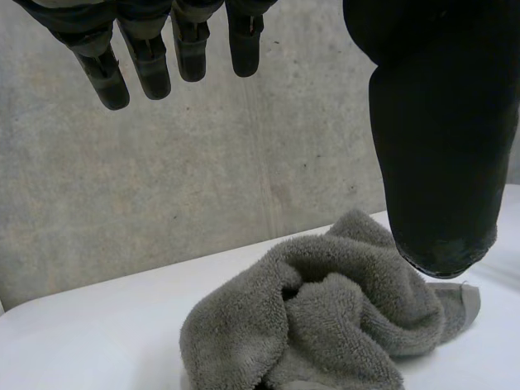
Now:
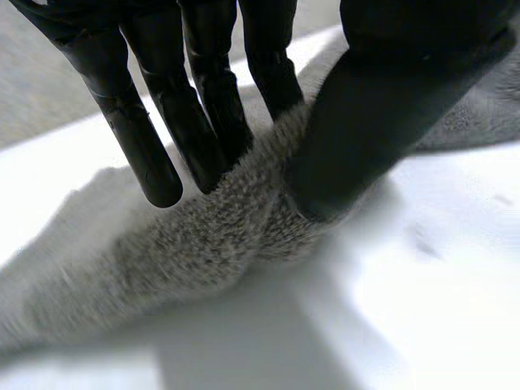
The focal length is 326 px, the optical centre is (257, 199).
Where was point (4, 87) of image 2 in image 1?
[119, 229]
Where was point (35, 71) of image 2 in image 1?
[149, 218]
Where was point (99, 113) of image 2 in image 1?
[191, 260]
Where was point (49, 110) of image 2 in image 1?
[148, 252]
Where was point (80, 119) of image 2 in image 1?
[173, 263]
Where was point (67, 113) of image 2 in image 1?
[163, 256]
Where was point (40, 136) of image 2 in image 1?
[134, 276]
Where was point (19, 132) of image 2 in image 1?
[117, 269]
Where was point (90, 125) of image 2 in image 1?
[182, 273]
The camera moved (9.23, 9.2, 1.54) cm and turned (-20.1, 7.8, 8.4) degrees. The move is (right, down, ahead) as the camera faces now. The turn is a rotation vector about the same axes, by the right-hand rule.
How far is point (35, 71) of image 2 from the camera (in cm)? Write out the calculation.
In image 1: (149, 218)
Lens distortion: small
Without the rotation = (149, 218) rotated by (20.1, -7.8, -8.4) degrees = (88, 120)
Shift in x = 88 - 35 = 53 px
Pixels from centre = 88 - 257 = -169 px
Depth = (focal length × move right - pixels from centre × move ahead) / shift = (326 × 9.23 - (-169) × 1.54) / 53 = (3008.98 - (-260.26)) / 53 = 3269.24 / 53 = 61.7 cm
